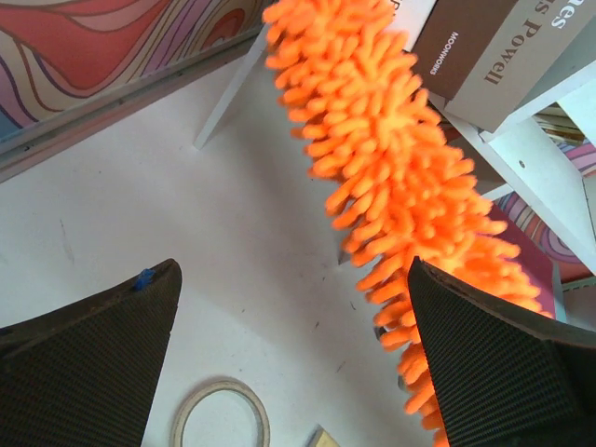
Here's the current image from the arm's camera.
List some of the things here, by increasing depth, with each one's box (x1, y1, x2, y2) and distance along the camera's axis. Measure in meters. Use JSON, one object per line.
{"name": "brown book", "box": [445, 0, 596, 132], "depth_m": 0.222}
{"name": "brown book", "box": [413, 0, 519, 100], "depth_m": 0.228}
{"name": "beige ring", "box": [170, 379, 270, 447], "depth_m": 0.312}
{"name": "white shelf", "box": [431, 95, 596, 272], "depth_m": 0.343}

